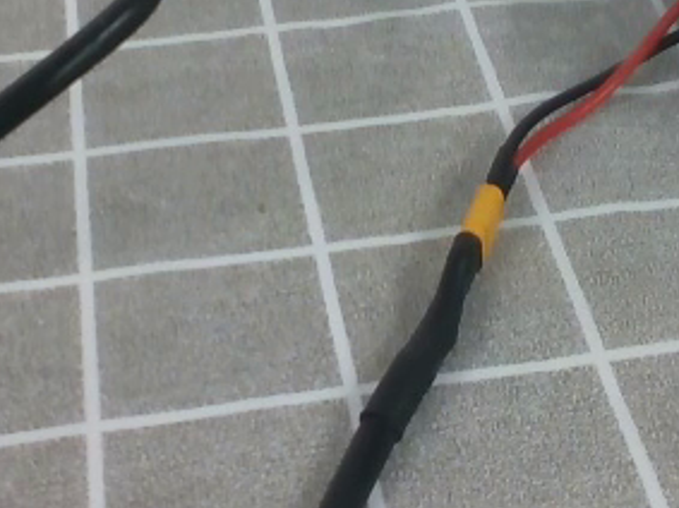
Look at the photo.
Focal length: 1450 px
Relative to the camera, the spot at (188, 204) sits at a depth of 12.4in.
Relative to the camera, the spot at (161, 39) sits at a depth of 14.0in.
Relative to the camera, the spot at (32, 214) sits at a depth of 12.3in.
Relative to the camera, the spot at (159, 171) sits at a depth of 12.7in.
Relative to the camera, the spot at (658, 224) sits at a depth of 12.1in.
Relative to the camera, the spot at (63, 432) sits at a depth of 10.7in.
